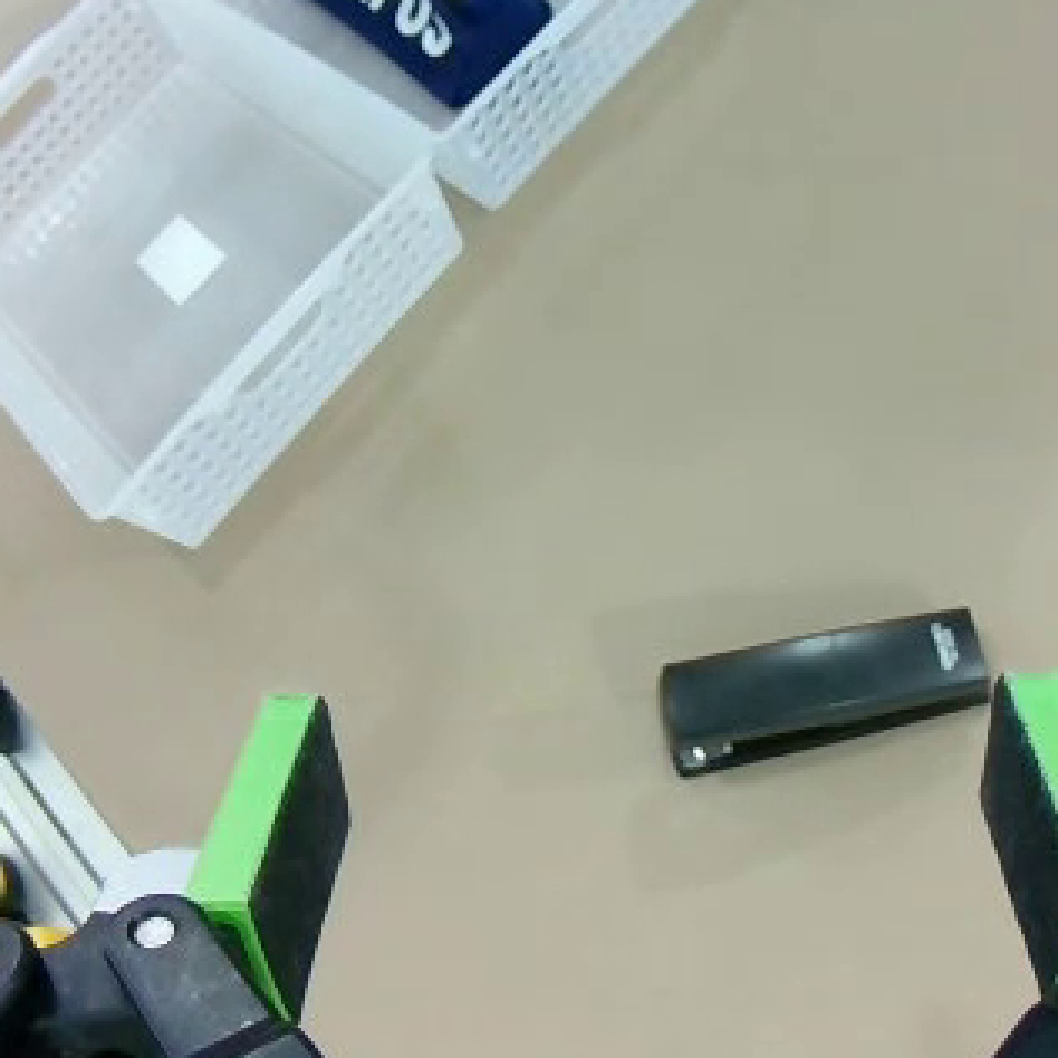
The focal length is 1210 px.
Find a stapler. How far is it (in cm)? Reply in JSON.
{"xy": [832, 691], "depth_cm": 40.1}
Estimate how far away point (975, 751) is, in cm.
41.8
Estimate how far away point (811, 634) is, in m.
0.453
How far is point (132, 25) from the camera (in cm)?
65.0
